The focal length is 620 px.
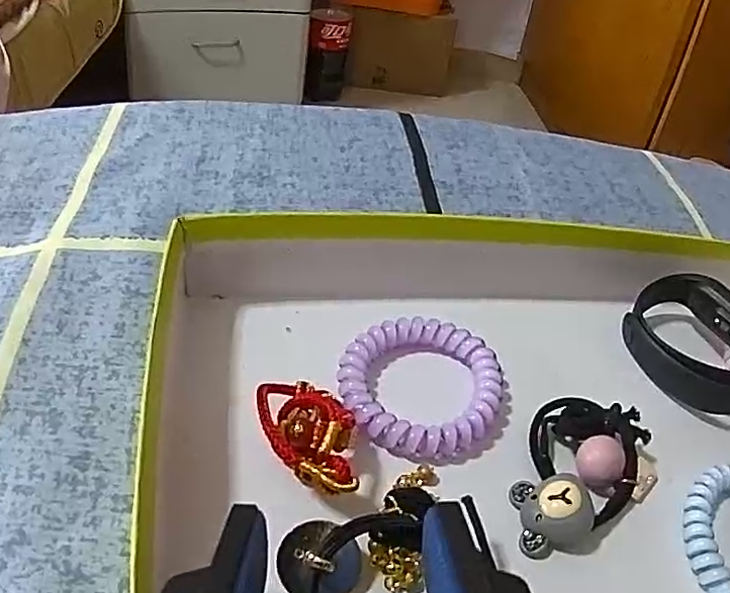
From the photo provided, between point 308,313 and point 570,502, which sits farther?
point 308,313

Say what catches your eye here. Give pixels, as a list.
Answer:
- light blue coil tie (706, 549)
- bear hair tie (564, 506)
- purple coil tie (420, 390)

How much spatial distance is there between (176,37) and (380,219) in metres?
1.154

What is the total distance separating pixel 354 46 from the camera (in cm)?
144.6

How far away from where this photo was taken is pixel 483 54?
168.9 cm

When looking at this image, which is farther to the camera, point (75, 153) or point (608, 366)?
point (75, 153)

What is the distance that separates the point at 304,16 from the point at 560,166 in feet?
3.362

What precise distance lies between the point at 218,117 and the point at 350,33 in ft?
3.908

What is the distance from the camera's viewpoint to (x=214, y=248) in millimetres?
200

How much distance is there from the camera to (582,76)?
1274mm

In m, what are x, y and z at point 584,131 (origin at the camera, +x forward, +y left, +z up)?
(1.276, -0.480, 0.368)

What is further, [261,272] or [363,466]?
[261,272]

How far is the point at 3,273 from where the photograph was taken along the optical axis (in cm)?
20.6

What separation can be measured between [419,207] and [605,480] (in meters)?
0.145

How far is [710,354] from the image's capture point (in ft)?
0.748

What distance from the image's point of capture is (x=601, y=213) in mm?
287

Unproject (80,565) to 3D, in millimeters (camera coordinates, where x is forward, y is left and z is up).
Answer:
(135, 72, -67)

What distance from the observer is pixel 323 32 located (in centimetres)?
133.5
